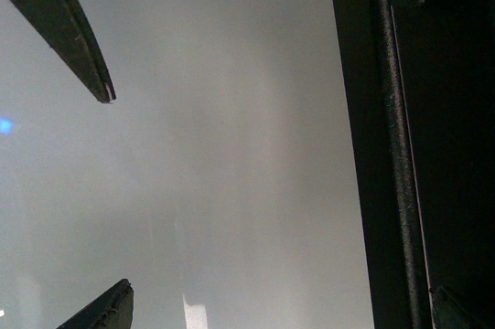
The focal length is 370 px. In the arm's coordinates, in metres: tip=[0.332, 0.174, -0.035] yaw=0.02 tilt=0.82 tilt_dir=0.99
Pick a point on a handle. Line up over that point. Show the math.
Handle: at (391, 220)
Going straight down, the gripper lands at: (145, 275)
Error right in the picture ~ 0.010 m
Error up in the picture ~ 0.019 m
Picture right, in the arm's axes = (cos(yaw), sin(yaw)) = (cos(0.02), sin(0.02)) = (1.000, 0.020)
Picture up, in the arm's axes = (-sin(yaw), cos(yaw)) = (-0.020, 1.000)
Move = error right * picture right + error up * picture up = 0.010 * (1.000, 0.020) + 0.019 * (-0.020, 1.000) = (0.010, 0.019) m
Target = tip + move = (0.332, 0.174) + (0.010, 0.019) = (0.342, 0.193) m
Length of the move = sqrt(0.010**2 + 0.019**2) = 0.021 m
Lined up before moving (within 0.02 m)? 0.021 >= 0.02, so no
